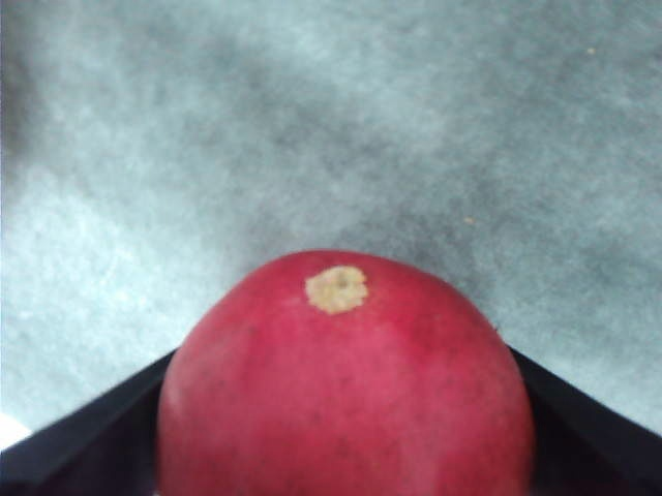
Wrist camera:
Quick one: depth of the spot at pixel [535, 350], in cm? 12.9
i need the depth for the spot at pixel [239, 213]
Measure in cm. 13.1
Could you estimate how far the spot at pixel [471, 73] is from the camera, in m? 0.103
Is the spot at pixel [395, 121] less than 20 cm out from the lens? Yep
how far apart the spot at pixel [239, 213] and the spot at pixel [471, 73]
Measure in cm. 7.0
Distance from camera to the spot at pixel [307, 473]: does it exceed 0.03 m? Yep
